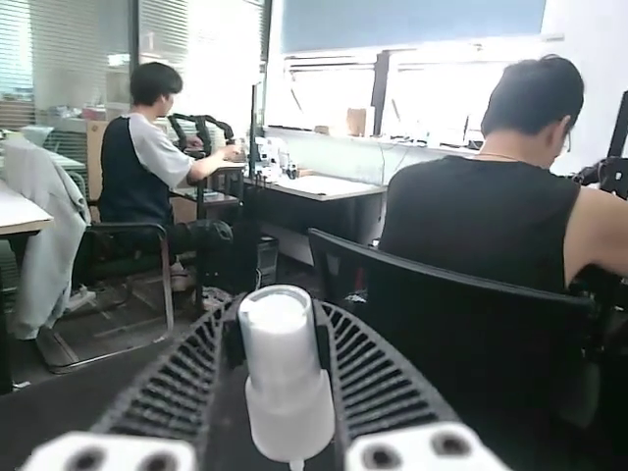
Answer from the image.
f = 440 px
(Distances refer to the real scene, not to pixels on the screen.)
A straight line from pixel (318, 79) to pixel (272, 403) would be 3.1 metres long.
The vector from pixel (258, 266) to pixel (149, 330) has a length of 0.7 metres.
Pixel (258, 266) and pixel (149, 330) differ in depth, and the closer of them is pixel (149, 330).
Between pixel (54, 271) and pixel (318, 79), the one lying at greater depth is pixel (318, 79).
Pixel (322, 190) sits 2.4 metres from the camera.
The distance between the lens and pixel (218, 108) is 3.2 metres.
